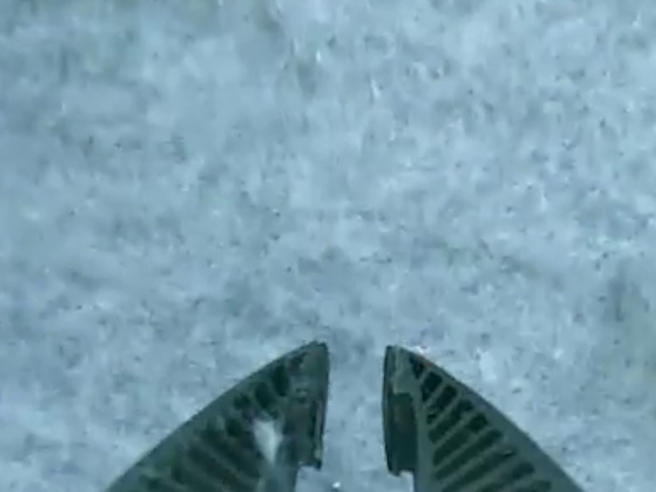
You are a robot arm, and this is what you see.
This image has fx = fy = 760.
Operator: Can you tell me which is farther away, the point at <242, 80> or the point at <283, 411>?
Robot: the point at <242, 80>
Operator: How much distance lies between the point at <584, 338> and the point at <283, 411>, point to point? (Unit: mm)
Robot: 57 millimetres
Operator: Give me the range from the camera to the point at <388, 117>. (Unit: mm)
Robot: 140 millimetres
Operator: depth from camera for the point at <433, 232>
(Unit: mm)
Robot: 137 millimetres
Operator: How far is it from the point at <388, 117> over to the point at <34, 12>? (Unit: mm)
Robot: 70 millimetres
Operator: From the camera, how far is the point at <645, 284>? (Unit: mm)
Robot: 133 millimetres
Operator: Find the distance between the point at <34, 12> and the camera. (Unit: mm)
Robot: 150 millimetres
